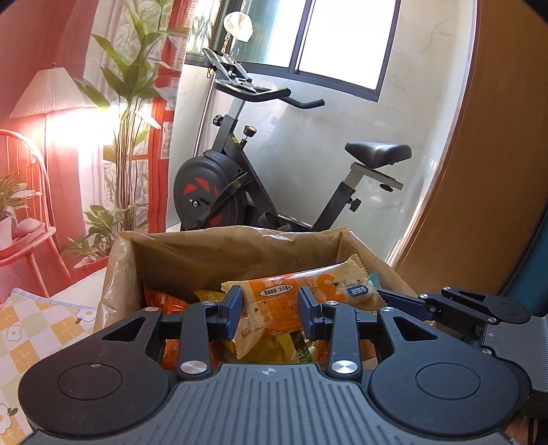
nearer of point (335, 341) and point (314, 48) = point (335, 341)
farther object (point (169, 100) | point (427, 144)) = point (427, 144)
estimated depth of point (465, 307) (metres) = 0.141
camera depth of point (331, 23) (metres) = 1.025
